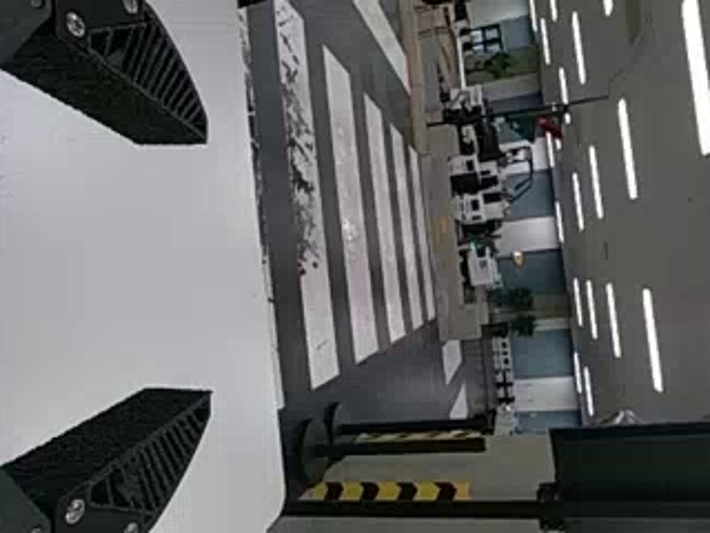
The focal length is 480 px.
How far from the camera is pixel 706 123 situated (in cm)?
353.8

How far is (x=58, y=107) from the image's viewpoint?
1.459 ft

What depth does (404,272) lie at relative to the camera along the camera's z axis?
197.68 inches

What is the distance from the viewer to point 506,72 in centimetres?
1258.6

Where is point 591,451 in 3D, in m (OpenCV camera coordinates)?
(0.738, 0.579, 1.455)

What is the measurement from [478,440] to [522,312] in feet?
36.122

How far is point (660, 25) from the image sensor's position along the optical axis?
4.398m

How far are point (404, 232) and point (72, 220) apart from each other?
15.990 feet

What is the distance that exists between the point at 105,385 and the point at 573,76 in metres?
10.226

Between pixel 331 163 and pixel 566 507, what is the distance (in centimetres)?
254.7

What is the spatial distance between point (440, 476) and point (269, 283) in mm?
1336

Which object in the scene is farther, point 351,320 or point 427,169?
point 427,169

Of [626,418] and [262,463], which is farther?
[626,418]

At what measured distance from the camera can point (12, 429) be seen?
1.221 ft

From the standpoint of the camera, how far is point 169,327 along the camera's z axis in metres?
0.540

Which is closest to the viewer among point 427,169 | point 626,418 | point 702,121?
point 626,418

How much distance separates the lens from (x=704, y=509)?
49.32 inches

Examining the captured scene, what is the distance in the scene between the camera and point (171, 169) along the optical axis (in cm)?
57.6

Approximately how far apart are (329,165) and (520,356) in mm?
10869

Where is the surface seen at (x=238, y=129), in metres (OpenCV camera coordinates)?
(-0.172, -0.203, 0.727)

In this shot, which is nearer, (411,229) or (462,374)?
(411,229)

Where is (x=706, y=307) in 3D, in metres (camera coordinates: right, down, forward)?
(3.077, 0.361, 4.004)

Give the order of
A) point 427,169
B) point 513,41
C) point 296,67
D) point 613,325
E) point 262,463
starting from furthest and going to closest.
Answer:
point 513,41 > point 613,325 > point 427,169 > point 296,67 > point 262,463
